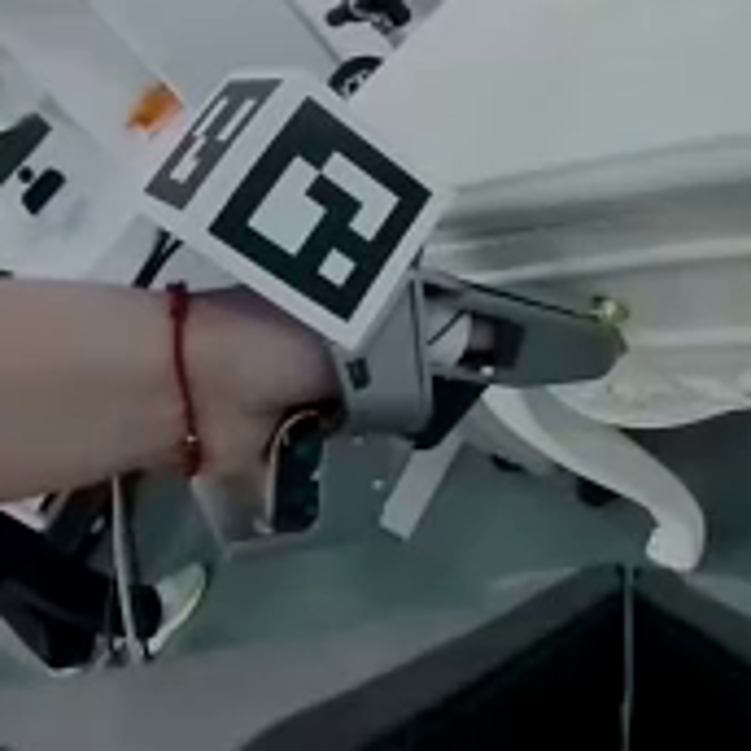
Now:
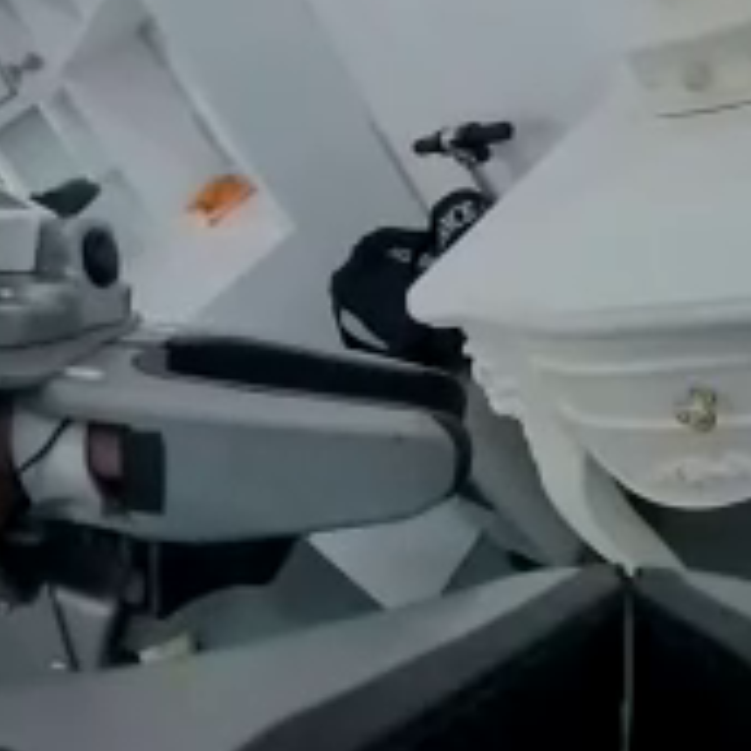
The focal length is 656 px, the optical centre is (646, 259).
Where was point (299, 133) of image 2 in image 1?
[205, 23]
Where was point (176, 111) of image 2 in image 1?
[91, 25]
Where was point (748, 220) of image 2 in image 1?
[657, 41]
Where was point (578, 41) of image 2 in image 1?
out of view
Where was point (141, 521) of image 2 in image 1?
moved
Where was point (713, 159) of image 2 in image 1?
out of view
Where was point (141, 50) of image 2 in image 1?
out of view
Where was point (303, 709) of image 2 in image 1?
on the gripper
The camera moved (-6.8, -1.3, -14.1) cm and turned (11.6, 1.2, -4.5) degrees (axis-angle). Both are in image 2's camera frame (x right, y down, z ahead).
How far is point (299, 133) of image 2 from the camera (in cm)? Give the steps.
Match in image 1: (205, 23)
Lens distortion: too large to triangulate
Estimated depth ≈ 105.9 cm
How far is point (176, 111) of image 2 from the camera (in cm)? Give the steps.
Match in image 1: (91, 25)
Lens distortion: too large to triangulate
Estimated depth ≈ 144.8 cm
